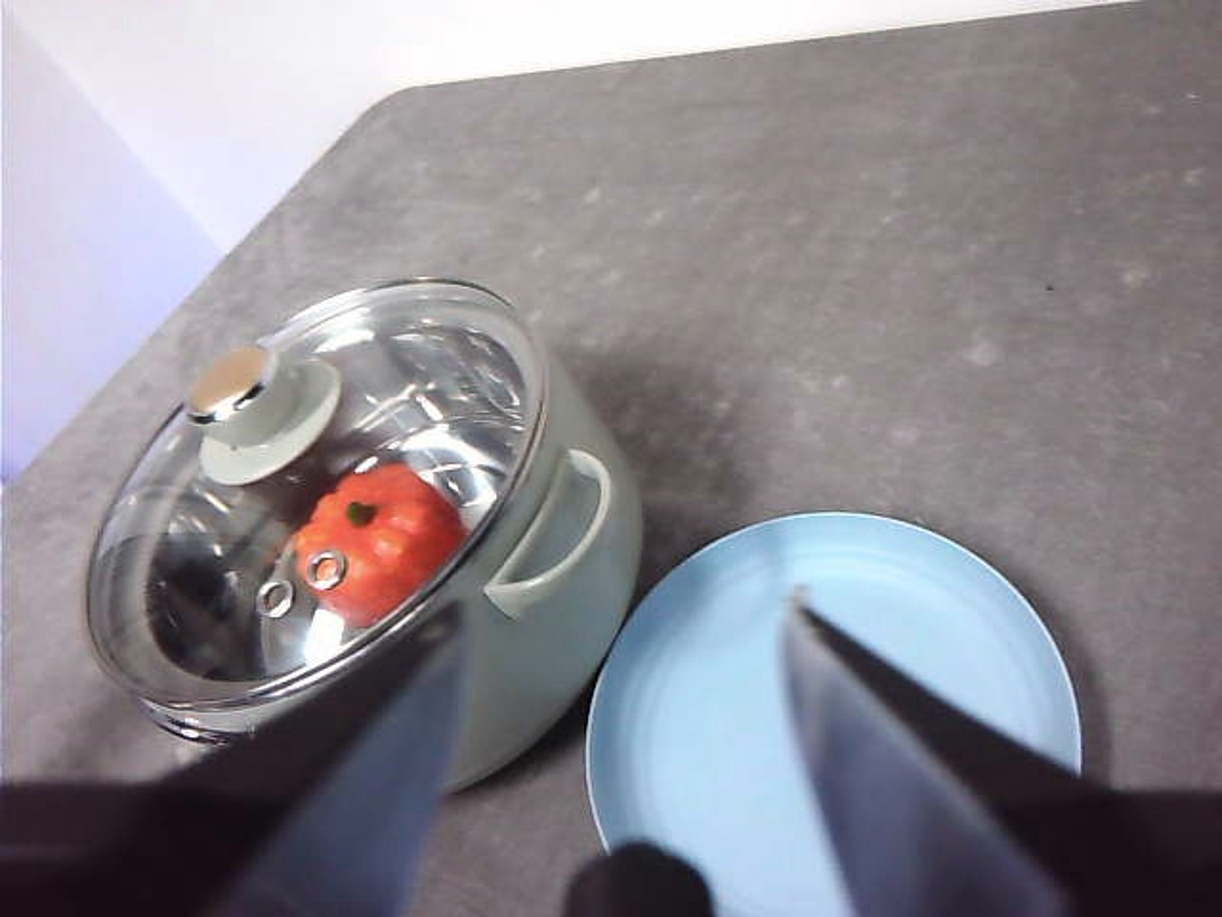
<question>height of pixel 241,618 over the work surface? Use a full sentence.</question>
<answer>Measured up from the work surface, pixel 241,618 is at 87 millimeters.</answer>
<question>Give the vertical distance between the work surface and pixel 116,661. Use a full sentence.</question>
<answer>Pixel 116,661 is 132 millimeters above the work surface.</answer>
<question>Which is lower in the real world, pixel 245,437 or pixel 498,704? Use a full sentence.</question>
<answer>Of pixel 245,437 and pixel 498,704, pixel 498,704 is lower.</answer>
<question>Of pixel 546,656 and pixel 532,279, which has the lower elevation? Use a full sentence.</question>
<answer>Of pixel 546,656 and pixel 532,279, pixel 532,279 is lower.</answer>
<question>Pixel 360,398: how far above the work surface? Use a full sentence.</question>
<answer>Measured up from the work surface, pixel 360,398 is at 101 millimeters.</answer>
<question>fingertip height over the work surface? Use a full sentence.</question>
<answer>To bring its tips level with the work surface, the hand must descend 257 millimeters.</answer>
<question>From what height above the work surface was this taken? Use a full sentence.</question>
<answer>The lens's height over the work surface is 367 millimeters.</answer>
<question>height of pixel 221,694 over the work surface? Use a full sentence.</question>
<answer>Pixel 221,694 is 131 millimeters above the work surface.</answer>
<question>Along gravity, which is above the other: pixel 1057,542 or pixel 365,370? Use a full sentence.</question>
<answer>The one that's higher is pixel 365,370.</answer>
